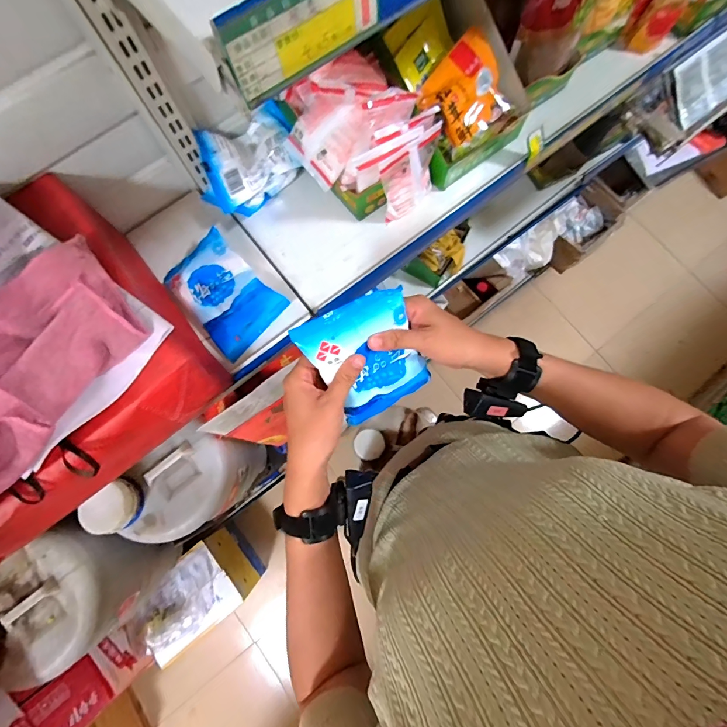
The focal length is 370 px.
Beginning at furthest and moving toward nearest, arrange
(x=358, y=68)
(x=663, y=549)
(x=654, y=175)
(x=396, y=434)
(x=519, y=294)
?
(x=519, y=294) → (x=654, y=175) → (x=396, y=434) → (x=358, y=68) → (x=663, y=549)

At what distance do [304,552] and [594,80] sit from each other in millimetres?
993

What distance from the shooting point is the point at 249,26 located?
0.176 metres

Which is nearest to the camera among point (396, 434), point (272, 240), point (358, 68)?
point (358, 68)

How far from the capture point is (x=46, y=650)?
2.174 ft

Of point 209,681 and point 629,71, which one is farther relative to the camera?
point 209,681

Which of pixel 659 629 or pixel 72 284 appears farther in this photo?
pixel 72 284

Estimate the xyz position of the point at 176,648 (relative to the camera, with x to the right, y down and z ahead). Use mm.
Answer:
(-543, 828, 1062)

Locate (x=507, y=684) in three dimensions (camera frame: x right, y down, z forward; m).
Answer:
(0.078, 0.173, 0.197)

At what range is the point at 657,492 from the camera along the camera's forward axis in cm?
24.4

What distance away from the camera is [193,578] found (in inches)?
44.40

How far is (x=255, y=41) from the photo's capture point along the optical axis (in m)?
0.182

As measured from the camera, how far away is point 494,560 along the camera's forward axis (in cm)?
25.9

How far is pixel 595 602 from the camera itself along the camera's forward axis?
20.8 cm

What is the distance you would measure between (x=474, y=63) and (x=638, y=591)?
0.624 m

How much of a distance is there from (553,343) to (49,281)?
1747mm

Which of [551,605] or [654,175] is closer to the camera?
[551,605]

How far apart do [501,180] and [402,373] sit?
0.411 metres

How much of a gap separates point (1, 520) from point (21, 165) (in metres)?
0.407

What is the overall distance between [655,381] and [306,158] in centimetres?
240.7

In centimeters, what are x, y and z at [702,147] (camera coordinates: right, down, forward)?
(121.1, -77.2, 130.6)

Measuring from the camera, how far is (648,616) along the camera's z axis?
7.56 inches

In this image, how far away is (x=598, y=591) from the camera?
8.35 inches
